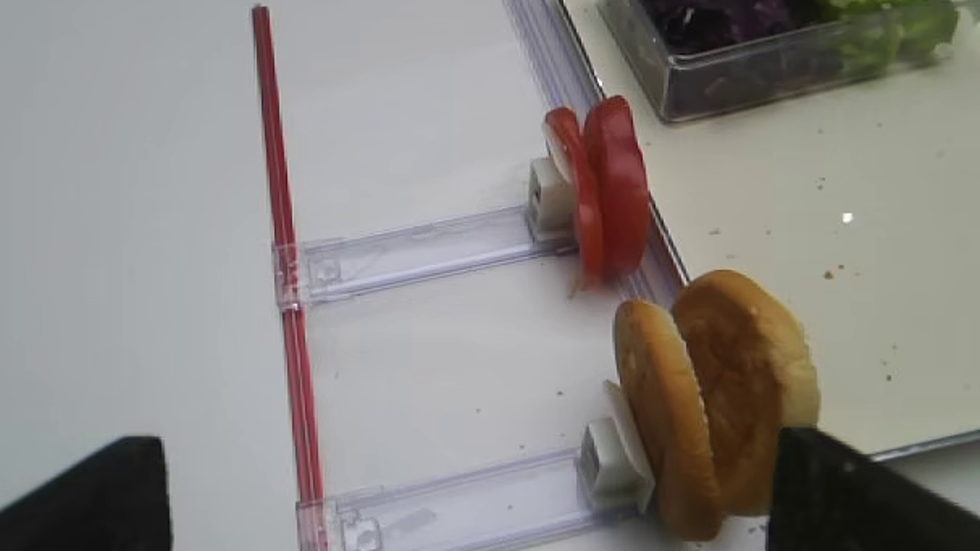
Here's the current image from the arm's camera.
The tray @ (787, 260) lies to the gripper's right.
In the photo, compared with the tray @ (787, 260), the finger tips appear lower.
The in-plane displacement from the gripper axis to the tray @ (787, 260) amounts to 15.9cm to the right and 5.1cm down.
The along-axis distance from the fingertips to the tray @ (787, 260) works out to 26.5cm.
